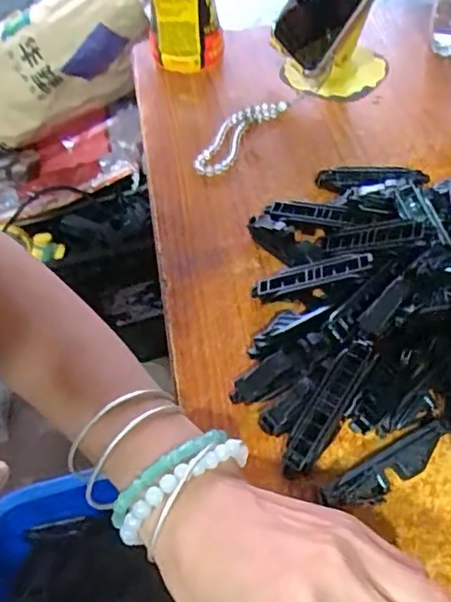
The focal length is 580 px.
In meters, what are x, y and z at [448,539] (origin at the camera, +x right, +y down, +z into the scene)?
(0.111, 0.118, 0.290)

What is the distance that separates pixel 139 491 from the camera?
25.6 cm

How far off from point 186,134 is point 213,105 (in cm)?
4.6

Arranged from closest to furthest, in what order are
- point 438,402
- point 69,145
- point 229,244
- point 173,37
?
point 438,402 < point 229,244 < point 173,37 < point 69,145

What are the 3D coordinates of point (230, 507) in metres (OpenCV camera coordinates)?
(0.002, 0.086, 0.248)

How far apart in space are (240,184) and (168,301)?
0.123m

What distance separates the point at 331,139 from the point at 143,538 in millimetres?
347

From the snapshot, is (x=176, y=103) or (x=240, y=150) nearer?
(x=240, y=150)

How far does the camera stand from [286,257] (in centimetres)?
40.0

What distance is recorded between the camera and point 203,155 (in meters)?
0.470

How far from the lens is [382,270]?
1.154ft

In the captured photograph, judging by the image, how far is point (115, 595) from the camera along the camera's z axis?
62.4 centimetres

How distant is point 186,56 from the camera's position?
0.526m

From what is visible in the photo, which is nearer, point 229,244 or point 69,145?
point 229,244

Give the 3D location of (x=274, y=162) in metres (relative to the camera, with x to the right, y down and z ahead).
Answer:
(0.040, -0.113, 0.468)

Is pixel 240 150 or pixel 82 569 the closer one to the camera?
pixel 240 150

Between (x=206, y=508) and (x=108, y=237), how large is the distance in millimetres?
639

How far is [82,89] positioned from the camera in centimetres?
82.6

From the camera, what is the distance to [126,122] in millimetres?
991

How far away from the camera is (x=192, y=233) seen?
0.425 meters

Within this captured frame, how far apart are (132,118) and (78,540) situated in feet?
2.172

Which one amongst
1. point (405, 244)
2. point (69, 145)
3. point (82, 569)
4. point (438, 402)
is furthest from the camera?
point (69, 145)

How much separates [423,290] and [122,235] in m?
0.577
